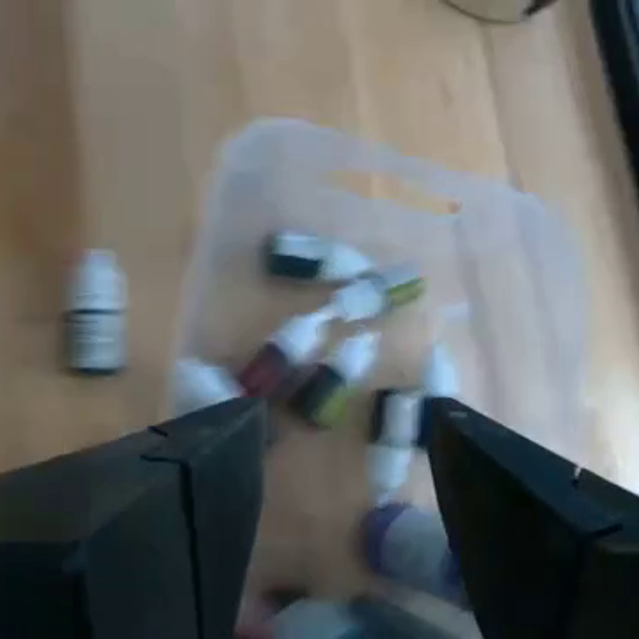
**Question:** Is the stray bottle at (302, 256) to the left or right of the gripper in the image? Answer in JSON.
**Answer:** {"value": "left"}

**Question:** In the camera's frame, what displacement brings the stray bottle at (302, 256) to where the white cap at (350, 361) is? Give left/right, up/down and forward/back. I need it in cm. Positive means right and down and forward. Answer in JSON.
**Answer:** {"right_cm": 2.1, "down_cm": 4.5, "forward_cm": 1.0}

